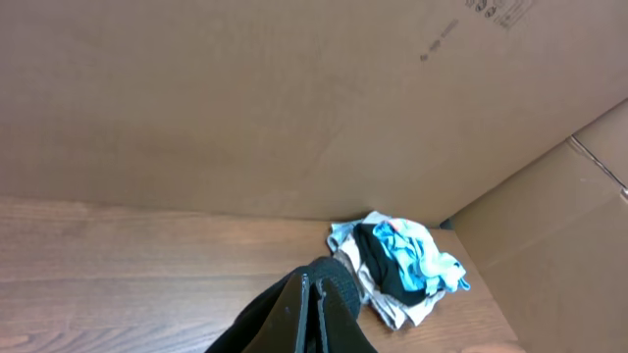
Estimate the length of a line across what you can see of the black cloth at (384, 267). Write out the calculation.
Physical size ≈ 22.5 cm
Edge pixels: (354, 227), (413, 305)
Apparent size = √((413 − 354)² + (305 − 227)²) = 98 px
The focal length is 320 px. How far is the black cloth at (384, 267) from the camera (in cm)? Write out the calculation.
Depth = focal length × physical size / apparent size = 320 × 22.5 / 98 = 73.5 cm
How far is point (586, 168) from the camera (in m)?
0.850
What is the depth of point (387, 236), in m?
0.776
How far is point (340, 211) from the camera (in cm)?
88.8
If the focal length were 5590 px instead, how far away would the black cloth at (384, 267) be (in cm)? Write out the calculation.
Depth = focal length × physical size / apparent size = 5590 × 22.5 / 98 = 1283.4 cm
